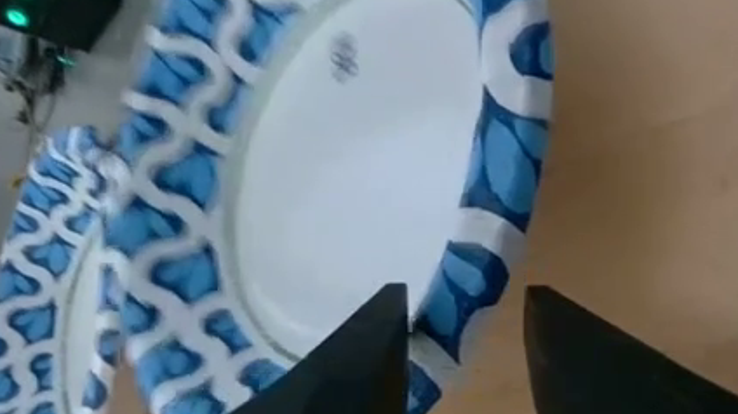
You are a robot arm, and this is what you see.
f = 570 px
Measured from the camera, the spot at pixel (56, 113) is 147 inches away.
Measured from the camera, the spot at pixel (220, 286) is 8 inches away.
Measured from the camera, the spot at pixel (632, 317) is 5 inches away.
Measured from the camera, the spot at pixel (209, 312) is 7 inches away.
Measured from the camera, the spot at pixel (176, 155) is 8 inches away.
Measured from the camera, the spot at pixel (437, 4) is 6 inches away.
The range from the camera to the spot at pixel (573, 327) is 3 inches.
